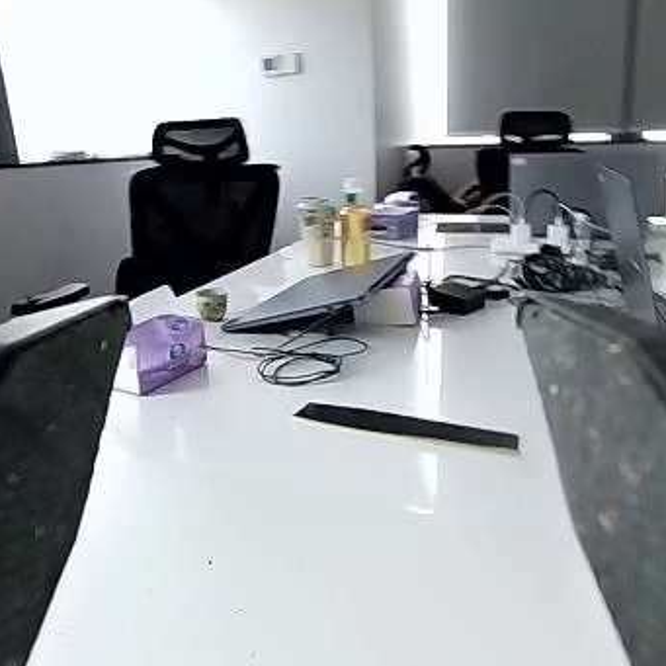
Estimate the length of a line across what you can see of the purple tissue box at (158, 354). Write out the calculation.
Physical size ~ 7.6 cm
Edge pixels: (143, 322), (171, 380)
Apparent size = sqrt((171 - 143)**2 + (380 - 322)**2) = 64 px
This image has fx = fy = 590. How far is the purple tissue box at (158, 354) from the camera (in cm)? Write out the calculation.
Distance from the camera = focal length * physical size / apparent size = 590 * 7.6 / 64 = 70.1 cm
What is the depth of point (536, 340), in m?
0.100
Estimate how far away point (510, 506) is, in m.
0.461
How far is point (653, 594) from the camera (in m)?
0.066
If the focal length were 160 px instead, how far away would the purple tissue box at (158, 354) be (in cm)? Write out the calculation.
Distance from the camera = focal length * physical size / apparent size = 160 * 7.6 / 64 = 19.0 cm
